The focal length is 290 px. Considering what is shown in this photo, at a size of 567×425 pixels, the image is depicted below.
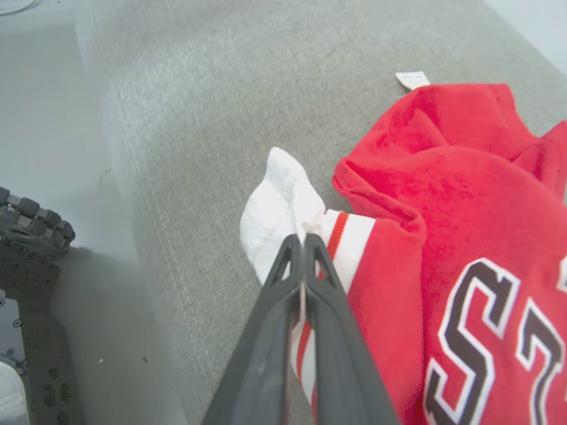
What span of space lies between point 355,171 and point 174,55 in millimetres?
183

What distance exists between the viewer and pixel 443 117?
0.621ft

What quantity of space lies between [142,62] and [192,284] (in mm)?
191

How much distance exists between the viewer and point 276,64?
9.12 inches

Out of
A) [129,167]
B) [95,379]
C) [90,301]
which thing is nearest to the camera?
[129,167]

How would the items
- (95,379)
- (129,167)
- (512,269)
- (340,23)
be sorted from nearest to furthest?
(512,269), (129,167), (340,23), (95,379)

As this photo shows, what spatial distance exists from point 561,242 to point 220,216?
0.17 meters

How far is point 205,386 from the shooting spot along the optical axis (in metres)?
0.15

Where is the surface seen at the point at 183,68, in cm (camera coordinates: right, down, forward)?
(-7.7, -11.1, 23.9)

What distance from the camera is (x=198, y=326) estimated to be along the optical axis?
16.7 centimetres

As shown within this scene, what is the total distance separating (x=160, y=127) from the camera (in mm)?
223

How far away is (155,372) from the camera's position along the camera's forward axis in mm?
425

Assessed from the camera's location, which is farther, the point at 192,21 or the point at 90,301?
the point at 90,301

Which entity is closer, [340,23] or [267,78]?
[267,78]

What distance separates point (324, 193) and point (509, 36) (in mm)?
286

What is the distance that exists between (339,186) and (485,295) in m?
0.09

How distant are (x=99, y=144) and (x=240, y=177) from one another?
0.55 m

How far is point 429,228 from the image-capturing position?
0.14 metres

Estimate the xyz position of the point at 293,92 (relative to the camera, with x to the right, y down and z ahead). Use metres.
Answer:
(0.008, -0.087, 0.217)

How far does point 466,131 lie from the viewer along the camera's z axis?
18.5 centimetres

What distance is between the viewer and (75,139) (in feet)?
2.00

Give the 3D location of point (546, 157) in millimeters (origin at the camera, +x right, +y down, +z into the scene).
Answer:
(151, -32, 150)

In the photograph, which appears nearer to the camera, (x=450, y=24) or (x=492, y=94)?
(x=492, y=94)
